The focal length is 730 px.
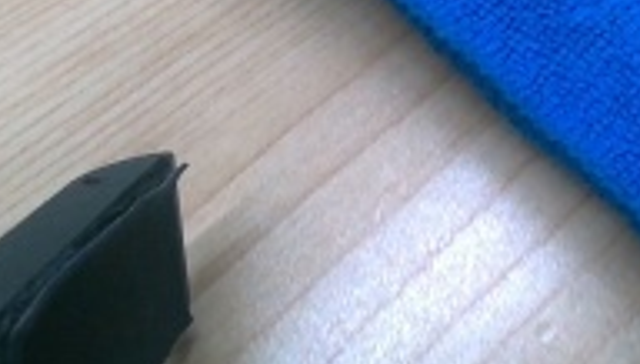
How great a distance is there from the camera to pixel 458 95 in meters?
0.112

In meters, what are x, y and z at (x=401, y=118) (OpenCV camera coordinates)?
(0.013, -0.010, 0.113)

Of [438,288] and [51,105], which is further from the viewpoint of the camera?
[51,105]

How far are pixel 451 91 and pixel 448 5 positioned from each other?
0.55 inches

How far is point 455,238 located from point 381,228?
0.036 feet

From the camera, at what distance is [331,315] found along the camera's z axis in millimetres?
103

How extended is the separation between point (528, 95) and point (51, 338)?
0.222ft

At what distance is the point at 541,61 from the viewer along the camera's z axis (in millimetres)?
98

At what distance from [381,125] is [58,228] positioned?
54 millimetres

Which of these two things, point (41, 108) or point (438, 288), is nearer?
point (438, 288)

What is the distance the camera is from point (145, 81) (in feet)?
0.405

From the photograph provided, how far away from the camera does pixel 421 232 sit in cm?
10.6

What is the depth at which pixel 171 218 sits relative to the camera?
0.282ft

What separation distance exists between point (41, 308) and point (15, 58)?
7.7cm

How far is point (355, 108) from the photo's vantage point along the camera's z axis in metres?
0.115

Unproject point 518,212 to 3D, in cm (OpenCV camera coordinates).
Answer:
(2.9, 0.4, 10.4)

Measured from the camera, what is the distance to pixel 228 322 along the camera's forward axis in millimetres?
105

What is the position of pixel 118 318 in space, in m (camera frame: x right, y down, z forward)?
(-0.020, 0.014, 0.076)

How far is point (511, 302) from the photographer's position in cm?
9.9
